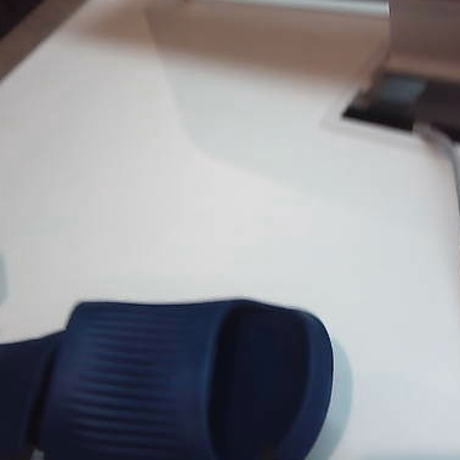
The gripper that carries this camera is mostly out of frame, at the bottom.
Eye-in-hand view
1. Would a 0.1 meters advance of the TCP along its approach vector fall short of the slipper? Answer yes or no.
Yes
